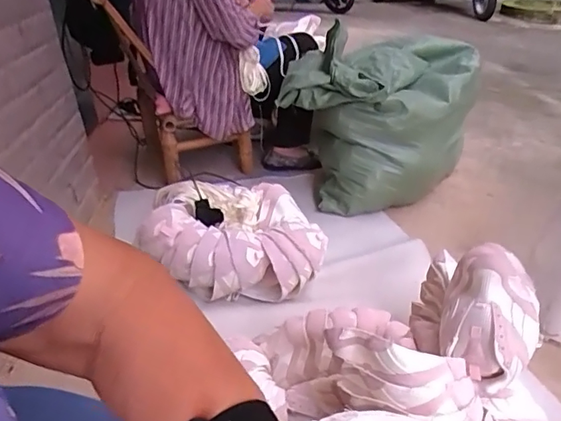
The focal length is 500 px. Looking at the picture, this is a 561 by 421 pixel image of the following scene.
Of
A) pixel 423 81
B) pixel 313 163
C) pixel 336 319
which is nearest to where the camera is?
pixel 336 319

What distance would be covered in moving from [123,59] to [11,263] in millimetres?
1553

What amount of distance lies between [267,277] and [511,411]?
58.3 centimetres

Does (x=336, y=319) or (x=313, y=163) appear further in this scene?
(x=313, y=163)

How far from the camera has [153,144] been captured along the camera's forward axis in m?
1.863

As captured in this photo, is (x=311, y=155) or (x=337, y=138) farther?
(x=311, y=155)

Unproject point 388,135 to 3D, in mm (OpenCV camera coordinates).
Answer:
(299, -206, 1349)

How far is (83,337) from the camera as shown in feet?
0.946

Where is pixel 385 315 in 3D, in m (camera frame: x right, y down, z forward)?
(0.189, 0.188, 0.864)

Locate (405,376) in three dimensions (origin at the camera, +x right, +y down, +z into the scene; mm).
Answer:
(169, 224, 641)

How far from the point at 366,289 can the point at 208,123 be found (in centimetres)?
70.5

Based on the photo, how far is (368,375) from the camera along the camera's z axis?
2.193 ft

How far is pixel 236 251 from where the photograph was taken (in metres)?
1.124

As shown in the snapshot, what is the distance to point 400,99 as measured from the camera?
1391 millimetres

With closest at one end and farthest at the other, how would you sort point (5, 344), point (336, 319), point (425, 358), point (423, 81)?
point (5, 344) → point (425, 358) → point (336, 319) → point (423, 81)

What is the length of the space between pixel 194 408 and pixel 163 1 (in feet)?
4.395

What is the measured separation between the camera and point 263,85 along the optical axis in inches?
59.53

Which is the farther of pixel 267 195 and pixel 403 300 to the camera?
pixel 267 195

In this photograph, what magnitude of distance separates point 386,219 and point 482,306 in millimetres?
754

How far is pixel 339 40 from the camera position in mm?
1383

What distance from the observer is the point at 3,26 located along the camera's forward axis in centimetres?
109.1

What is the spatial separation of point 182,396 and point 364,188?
122.7cm

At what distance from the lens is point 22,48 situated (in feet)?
3.740
